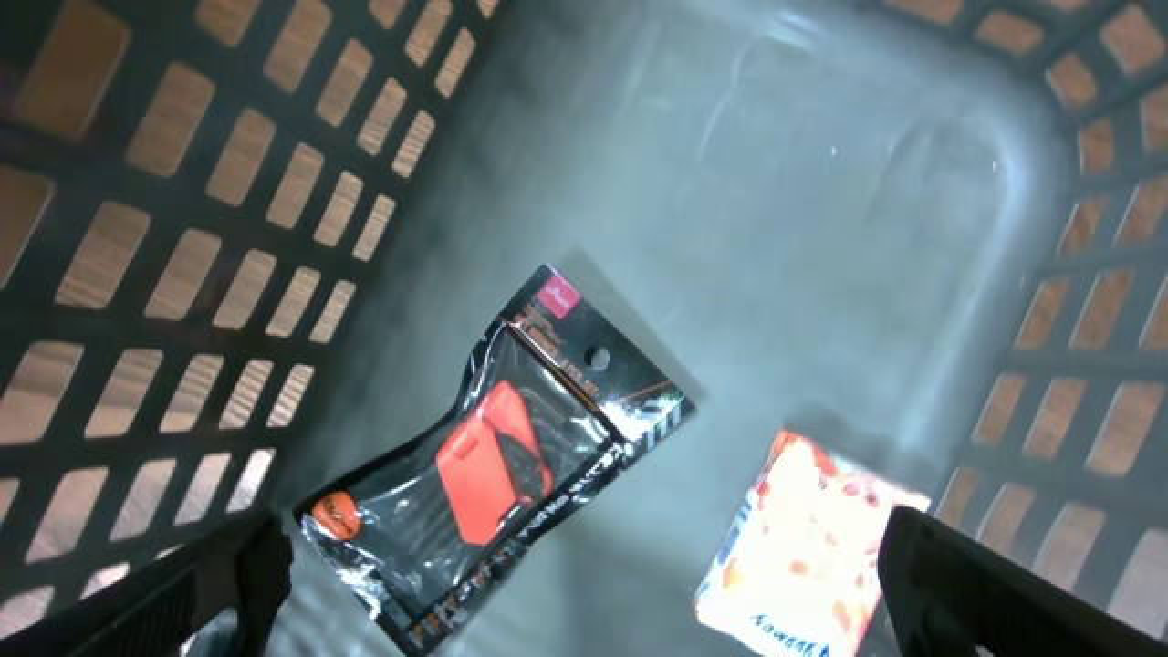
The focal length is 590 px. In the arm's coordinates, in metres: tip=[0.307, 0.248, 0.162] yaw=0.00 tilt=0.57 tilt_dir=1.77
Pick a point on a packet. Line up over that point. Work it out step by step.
Packet: pixel (424, 526)
Spot straight below the gripper: (625, 450)
Gap right in the image ≈ -0.076 m
Gap up in the image ≈ -0.030 m
Image right, in the arm's axes = (cos(yaw), sin(yaw)) = (cos(0.00), sin(0.00)) = (1.000, 0.000)
Image up, in the arm's axes = (-sin(yaw), cos(yaw)) = (0.000, 1.000)
Move = gap right · image right + gap up · image up = -0.076 · (1.000, 0.000) + (-0.030) · (0.000, 1.000) = (-0.076, -0.030) m
Target = tip + move = (0.307, 0.248) + (-0.076, -0.030) = (0.231, 0.218) m
Distance to move = √((-0.076)² + (-0.030)²) = 0.082 m
Already lined up (within 0.02 m)? 0.082 ≥ 0.02, so no
